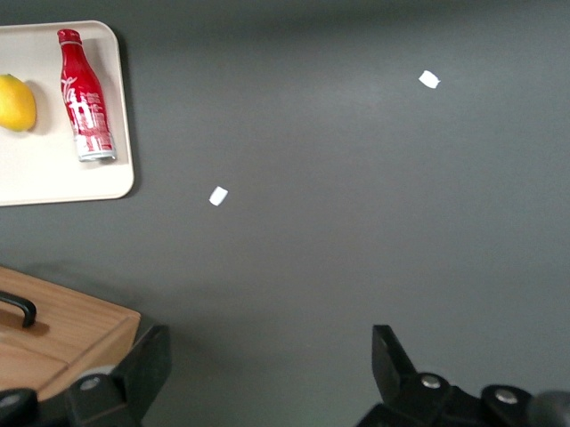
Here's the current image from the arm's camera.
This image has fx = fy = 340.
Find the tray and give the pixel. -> [36, 173]
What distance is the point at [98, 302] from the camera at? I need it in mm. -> 543
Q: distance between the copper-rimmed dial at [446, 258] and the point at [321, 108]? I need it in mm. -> not visible
